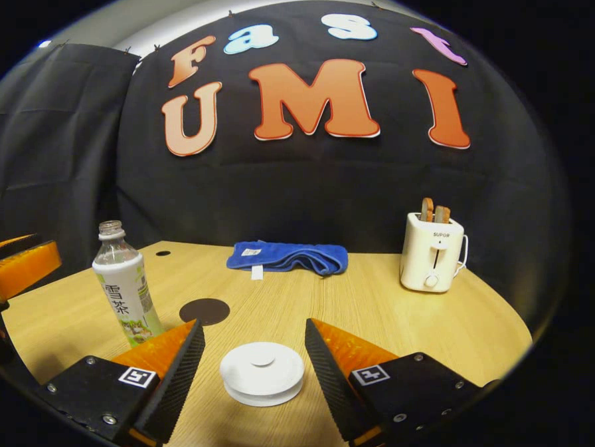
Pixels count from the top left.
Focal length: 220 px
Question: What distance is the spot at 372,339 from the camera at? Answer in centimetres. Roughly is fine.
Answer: about 26 centimetres

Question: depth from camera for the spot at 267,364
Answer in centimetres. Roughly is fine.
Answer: about 14 centimetres

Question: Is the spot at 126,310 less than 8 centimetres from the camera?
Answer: no

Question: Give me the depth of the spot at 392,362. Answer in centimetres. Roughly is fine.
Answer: about 7 centimetres

